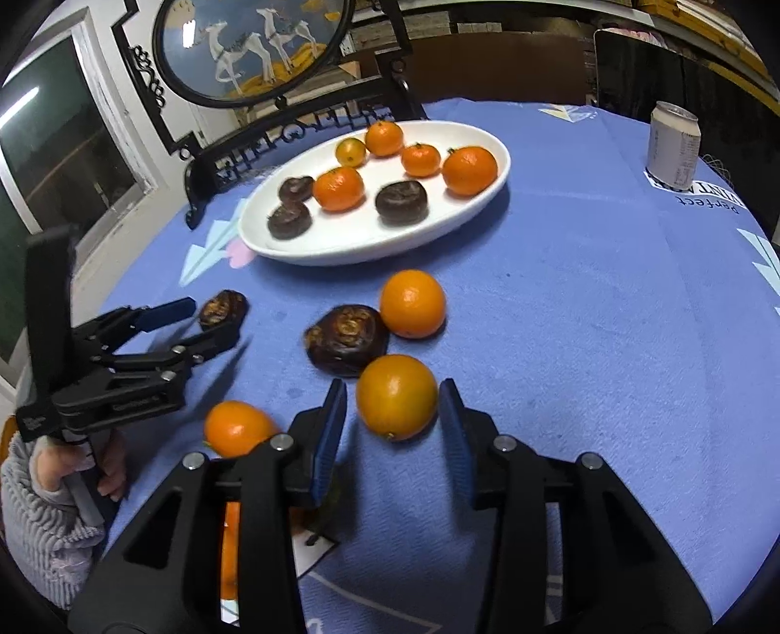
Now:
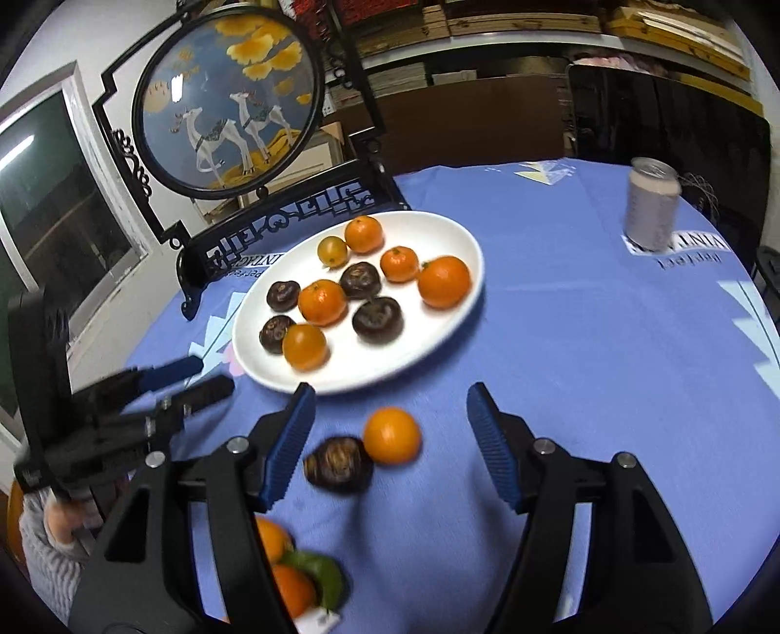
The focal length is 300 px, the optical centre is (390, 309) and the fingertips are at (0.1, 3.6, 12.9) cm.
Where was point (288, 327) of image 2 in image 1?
[301, 209]
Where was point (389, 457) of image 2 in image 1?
[408, 326]
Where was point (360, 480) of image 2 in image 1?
[373, 354]
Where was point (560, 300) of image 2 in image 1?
[584, 207]
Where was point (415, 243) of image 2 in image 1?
[439, 143]
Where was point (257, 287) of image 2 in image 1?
[268, 184]
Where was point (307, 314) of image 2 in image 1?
[323, 197]
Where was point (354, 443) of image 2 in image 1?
[368, 312]
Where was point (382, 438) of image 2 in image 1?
[402, 300]
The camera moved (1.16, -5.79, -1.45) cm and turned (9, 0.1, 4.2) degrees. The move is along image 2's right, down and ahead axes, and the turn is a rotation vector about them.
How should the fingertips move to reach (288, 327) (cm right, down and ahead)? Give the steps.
Same point in image 1: (301, 209)
Lens distortion: too large to triangulate
Estimated depth ≈ 26.5 cm
Right of the camera ≈ -9.4 cm
Down from the camera ≈ 1.7 cm
Offset = (right, down, depth) - fingertips = (-9.4, 1.7, 26.5) - (0.1, 3.6, 12.9) = (-9.5, -1.9, 13.6) cm
Would closing now pinch that exact spot? no
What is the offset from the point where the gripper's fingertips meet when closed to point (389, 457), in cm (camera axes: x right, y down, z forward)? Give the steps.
Same point in image 1: (408, 326)
Lens distortion: too large to triangulate
Estimated depth ≈ 16.2 cm
Right of the camera ≈ 0.0 cm
Down from the camera ≈ 8.8 cm
Offset = (right, down, depth) - fingertips = (0.0, 8.8, 16.2) - (0.1, 3.6, 12.9) = (-0.1, 5.2, 3.3) cm
Would closing now pinch that exact spot? no
